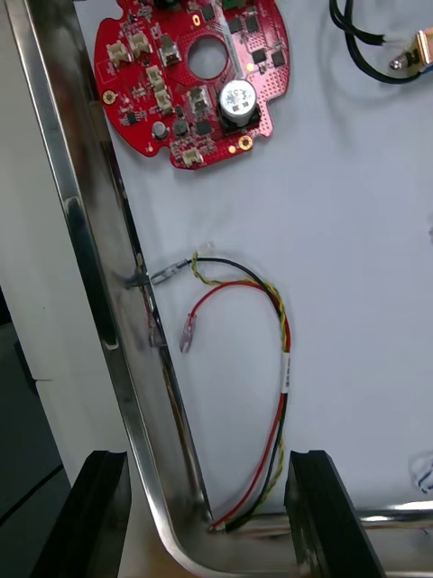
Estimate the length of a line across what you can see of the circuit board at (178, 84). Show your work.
True span ~ 8.9 cm
Edge pixels: (97, 84), (287, 84)
Span in pixels = 287 - 97 = 190 px
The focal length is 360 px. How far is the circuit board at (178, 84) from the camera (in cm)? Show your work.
Distance = focal length * true span / span in pixels = 360 * 8.9 / 190 = 16.9 cm
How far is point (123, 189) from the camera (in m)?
0.19
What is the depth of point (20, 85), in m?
0.19
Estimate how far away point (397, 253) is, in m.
0.17
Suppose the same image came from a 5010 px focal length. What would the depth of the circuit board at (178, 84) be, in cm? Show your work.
Distance = focal length * true span / span in pixels = 5010 * 8.9 / 190 = 234.7 cm
